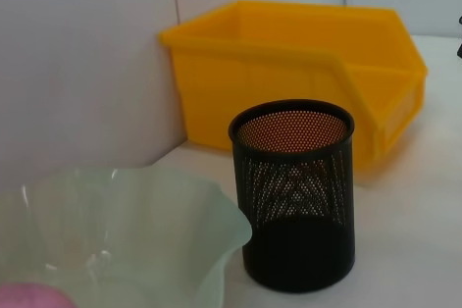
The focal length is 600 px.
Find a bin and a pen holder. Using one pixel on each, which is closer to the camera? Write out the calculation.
Bin: pixel (311, 62), depth ≈ 48.8 cm
Pen holder: pixel (292, 209), depth ≈ 37.4 cm
Depths: 37.4 < 48.8
Answer: pen holder
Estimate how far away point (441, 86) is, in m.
0.71
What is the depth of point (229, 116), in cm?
56.0
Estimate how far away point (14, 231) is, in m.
0.42
